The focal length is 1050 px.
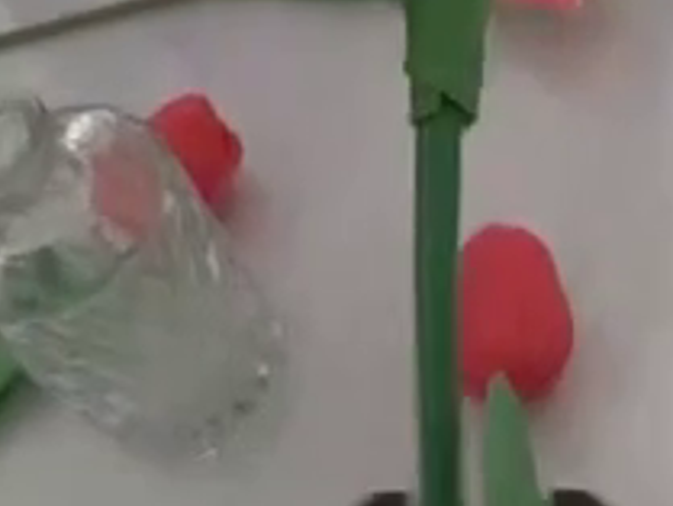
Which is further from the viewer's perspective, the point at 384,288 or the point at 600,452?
the point at 384,288

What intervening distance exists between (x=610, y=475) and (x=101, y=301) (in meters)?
0.130

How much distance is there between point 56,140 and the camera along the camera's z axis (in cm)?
23.6

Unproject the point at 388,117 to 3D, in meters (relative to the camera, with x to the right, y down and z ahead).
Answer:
(0.017, -0.043, 0.343)

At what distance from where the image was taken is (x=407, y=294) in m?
0.303

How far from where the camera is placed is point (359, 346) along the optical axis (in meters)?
0.298

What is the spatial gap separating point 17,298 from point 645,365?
0.157 metres

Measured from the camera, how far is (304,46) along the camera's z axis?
0.372 metres

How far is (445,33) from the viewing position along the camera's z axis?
11.5cm

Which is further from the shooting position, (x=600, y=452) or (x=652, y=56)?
(x=652, y=56)

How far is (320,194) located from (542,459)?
115mm

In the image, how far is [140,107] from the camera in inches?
14.93

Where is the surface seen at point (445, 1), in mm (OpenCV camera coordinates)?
(12, -27, 115)

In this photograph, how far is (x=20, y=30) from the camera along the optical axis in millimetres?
421

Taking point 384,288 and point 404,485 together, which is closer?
point 404,485

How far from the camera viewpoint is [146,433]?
0.918ft

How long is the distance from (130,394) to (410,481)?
0.248ft
